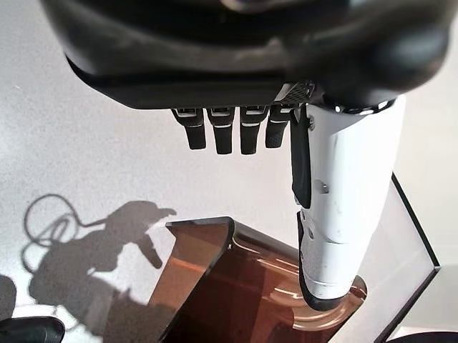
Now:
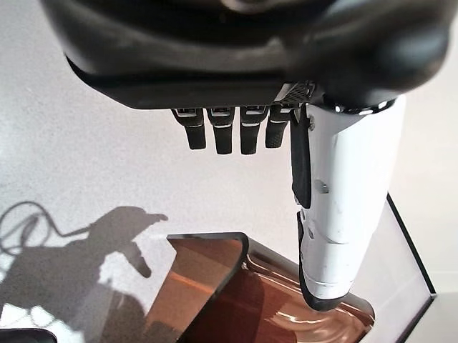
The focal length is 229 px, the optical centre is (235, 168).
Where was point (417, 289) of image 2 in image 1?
[420, 263]
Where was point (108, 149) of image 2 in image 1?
[101, 142]
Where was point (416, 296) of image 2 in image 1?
[420, 270]
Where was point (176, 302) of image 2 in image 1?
[178, 286]
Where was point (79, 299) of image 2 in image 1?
[83, 286]
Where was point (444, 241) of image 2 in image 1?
[447, 216]
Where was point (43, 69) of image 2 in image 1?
[29, 65]
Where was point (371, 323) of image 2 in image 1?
[363, 296]
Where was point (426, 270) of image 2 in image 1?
[431, 245]
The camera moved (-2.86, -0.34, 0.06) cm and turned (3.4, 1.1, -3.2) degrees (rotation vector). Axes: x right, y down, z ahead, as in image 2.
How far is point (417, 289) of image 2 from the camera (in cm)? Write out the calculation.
Same point in image 1: (420, 263)
Lens distortion: small
Corrected for the turn = (420, 263) rotated by (-3.4, -1.1, 3.2) degrees = (412, 288)
Disparity in x = 412 - 417 = -5 px, too small to triangulate
Depth ~ 127.3 cm
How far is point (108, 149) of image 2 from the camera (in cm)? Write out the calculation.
Same point in image 1: (101, 142)
Lens distortion: small
Corrected for the turn = (101, 142) rotated by (-3.4, -1.1, 3.2) degrees = (97, 148)
Disparity in x = 97 - 108 = -11 px
Pixels from centre = 97 - 235 = -138 px
Depth = (focal length * move right - pixels from centre * move ahead) / disparity = (229 * (-2.86) - (-138) * 0.06) / (-11) = (-654.94 - (-8.28)) / (-11) = -646.66 / (-11) = 58.8 cm
